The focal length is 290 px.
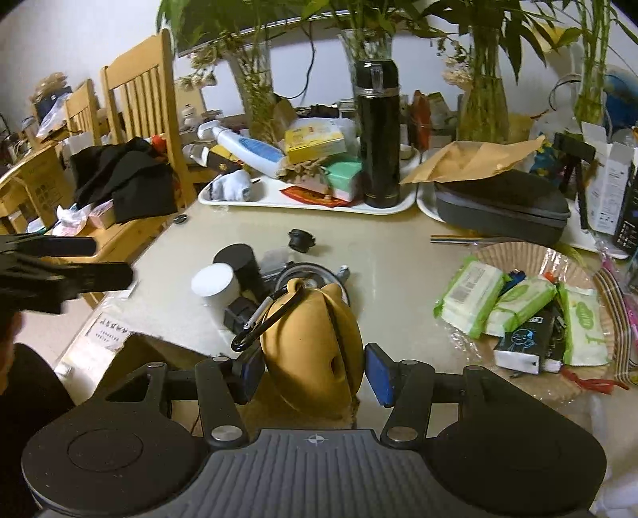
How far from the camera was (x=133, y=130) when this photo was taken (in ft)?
2.673

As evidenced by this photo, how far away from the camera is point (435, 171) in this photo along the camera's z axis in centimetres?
37.2

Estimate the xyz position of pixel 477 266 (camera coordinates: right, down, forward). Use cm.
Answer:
(18.6, -1.2, 31.0)

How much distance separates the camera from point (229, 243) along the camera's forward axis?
475 millimetres

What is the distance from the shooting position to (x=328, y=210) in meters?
0.494

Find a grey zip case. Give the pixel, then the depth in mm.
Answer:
[503, 207], 323 mm

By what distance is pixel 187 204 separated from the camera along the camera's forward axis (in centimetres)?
84.3

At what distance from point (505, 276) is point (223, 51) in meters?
0.520

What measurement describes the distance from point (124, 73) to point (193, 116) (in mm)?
442

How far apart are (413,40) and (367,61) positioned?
2.267 feet

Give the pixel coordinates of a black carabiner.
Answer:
(265, 319)

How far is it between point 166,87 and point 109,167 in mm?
287

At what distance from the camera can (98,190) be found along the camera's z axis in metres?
0.678

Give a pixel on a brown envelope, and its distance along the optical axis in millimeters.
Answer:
(471, 159), 347 millimeters

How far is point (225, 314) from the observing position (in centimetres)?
31.9

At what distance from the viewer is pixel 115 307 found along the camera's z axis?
0.405 m

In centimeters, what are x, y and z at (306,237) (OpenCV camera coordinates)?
(-1.2, -5.3, 40.5)

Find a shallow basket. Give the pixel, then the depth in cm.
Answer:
(518,251), 33.1 cm

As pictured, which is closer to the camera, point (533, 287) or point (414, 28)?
point (533, 287)

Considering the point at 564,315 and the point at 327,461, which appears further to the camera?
the point at 564,315

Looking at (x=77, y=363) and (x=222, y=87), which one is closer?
(x=77, y=363)
